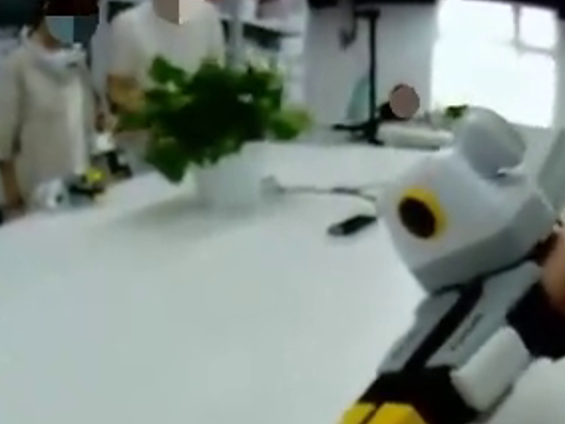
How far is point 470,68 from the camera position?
13.526 feet

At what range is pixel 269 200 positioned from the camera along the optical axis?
86.4cm

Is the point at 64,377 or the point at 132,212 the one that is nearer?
the point at 64,377

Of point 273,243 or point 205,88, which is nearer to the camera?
point 273,243

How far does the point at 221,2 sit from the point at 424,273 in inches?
147.26

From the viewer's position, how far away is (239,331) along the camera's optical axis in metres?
0.37

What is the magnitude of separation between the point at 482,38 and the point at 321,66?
180.3 centimetres

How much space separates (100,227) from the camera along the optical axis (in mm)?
761

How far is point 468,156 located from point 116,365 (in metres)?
0.31

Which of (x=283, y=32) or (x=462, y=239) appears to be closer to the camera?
(x=462, y=239)

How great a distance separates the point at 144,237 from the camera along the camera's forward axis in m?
0.67

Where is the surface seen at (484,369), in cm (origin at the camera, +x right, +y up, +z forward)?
(7.4, -5.4, 13.4)

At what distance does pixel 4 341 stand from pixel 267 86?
0.60 meters

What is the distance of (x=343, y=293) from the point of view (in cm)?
43.7

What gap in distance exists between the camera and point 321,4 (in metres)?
4.48

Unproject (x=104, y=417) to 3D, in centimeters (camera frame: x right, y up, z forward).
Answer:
(-13.3, -13.8, 26.0)

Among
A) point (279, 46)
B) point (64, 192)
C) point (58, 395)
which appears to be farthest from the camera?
point (279, 46)

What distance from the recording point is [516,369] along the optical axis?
136 millimetres

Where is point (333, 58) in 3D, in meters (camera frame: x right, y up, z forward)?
(0.512, 1.729, 4.489)

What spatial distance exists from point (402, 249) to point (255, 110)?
57.1cm

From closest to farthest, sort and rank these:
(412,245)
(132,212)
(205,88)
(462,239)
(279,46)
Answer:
(462,239) < (412,245) < (205,88) < (132,212) < (279,46)

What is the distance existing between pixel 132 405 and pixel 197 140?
1.803 feet

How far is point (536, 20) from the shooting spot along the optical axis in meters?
3.83
